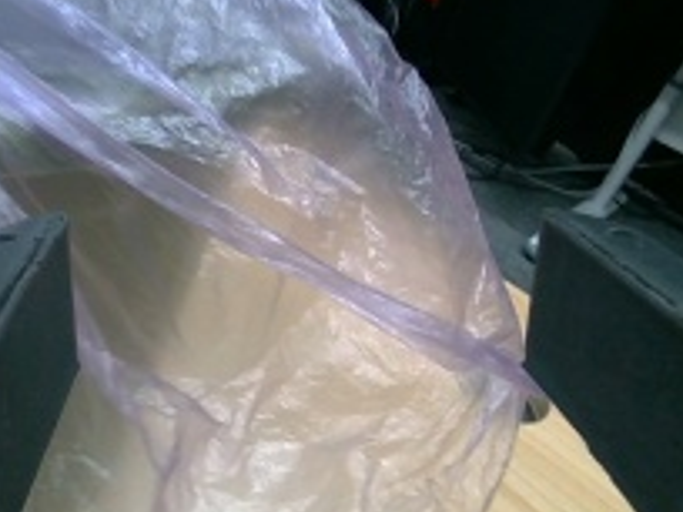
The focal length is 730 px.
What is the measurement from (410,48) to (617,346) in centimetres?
211.3

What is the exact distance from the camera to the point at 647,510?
0.085 m

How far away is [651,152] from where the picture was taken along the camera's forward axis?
6.608 ft

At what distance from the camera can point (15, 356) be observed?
0.237ft

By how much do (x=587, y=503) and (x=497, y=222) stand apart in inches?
58.59

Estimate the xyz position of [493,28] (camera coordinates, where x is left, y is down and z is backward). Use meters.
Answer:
(-0.387, -0.591, -1.916)

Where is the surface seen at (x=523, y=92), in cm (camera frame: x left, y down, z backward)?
(-43.6, -40.2, -182.4)

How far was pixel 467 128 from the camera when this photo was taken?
2.111m

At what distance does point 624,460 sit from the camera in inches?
3.50

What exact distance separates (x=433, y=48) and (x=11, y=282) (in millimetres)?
2197

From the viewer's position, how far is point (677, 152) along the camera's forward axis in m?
1.853

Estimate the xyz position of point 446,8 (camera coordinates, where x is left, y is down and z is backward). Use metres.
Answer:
(-0.295, -0.708, -2.089)

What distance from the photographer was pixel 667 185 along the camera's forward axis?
2.046 m

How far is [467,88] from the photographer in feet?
6.697

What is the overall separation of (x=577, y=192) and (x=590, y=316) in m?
2.019

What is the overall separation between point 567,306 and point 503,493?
0.275 meters

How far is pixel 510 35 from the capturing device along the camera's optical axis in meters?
1.863
